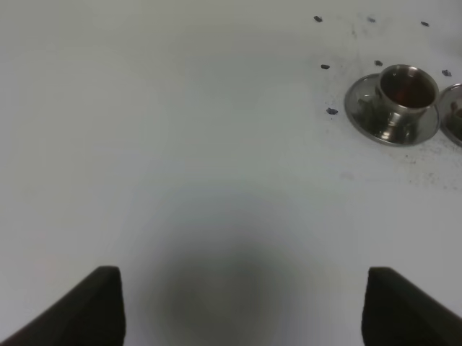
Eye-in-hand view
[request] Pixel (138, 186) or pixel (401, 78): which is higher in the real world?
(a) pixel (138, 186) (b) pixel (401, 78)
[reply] (b) pixel (401, 78)
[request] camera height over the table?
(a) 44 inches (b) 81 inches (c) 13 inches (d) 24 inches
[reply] (c) 13 inches
